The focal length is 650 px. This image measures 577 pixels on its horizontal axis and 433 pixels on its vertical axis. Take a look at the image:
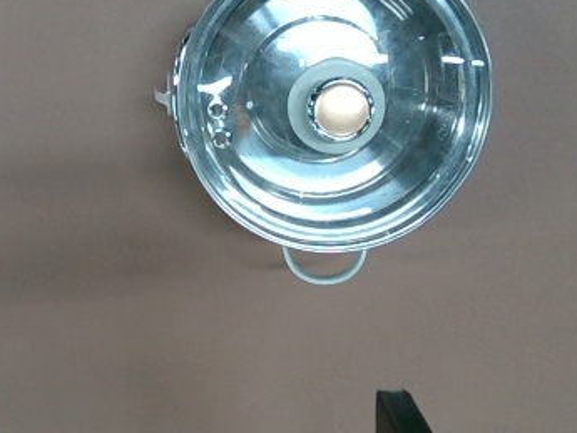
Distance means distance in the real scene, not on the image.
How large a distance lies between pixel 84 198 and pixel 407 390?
15.47 inches

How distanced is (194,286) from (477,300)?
0.950ft

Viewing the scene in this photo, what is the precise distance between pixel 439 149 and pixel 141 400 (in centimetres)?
41.2

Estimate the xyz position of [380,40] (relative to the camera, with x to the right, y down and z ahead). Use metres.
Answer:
(0.081, -0.156, 0.573)

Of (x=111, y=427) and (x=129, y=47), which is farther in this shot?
(x=111, y=427)

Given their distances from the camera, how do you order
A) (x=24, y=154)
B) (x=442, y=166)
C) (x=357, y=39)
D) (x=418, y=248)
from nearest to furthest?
(x=442, y=166) → (x=357, y=39) → (x=24, y=154) → (x=418, y=248)

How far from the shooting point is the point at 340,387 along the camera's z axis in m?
0.71

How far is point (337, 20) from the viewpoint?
1.868 feet

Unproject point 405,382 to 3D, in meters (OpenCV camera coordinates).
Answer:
(0.121, 0.173, 0.709)

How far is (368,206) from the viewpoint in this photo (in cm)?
55.7

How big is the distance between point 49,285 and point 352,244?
33.3 cm

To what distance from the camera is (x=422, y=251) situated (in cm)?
67.1

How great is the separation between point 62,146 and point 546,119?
0.47m

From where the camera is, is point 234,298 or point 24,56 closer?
point 24,56

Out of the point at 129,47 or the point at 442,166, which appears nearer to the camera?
the point at 442,166

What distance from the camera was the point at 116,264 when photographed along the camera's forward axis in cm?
65.8

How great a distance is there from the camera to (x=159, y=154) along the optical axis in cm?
63.0

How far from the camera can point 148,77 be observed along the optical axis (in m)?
0.61

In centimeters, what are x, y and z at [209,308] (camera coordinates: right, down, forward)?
(-8.3, 9.5, 67.6)

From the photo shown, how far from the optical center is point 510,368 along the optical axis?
2.332 ft

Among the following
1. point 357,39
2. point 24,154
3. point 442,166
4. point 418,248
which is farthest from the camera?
point 418,248

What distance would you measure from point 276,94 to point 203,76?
8.5cm

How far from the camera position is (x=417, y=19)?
1.730ft
